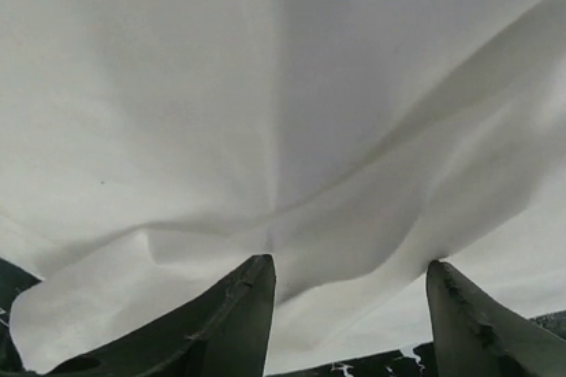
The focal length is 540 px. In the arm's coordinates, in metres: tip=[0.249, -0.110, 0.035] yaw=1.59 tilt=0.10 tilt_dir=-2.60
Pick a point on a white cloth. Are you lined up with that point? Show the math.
White cloth: pixel (362, 75)
Where the gripper would land: (354, 226)
Error right in the image: about 0.001 m
Error up in the image: about 0.050 m
Image right, in the arm's axes = (cos(yaw), sin(yaw)) = (cos(1.59), sin(1.59)) = (-0.019, 1.000)
Image up, in the arm's axes = (-sin(yaw), cos(yaw)) = (-1.000, -0.019)
Move = error right * image right + error up * image up = 0.001 * (-0.019, 1.000) + 0.050 * (-1.000, -0.019) = (-0.050, 0.000) m
Target = tip + move = (0.249, -0.110) + (-0.050, 0.000) = (0.199, -0.110) m
Length of the move = sqrt((-0.050)^2 + 0.000^2) = 0.050 m
Lined up (within 0.02 m)? 0.050 >= 0.02, so no
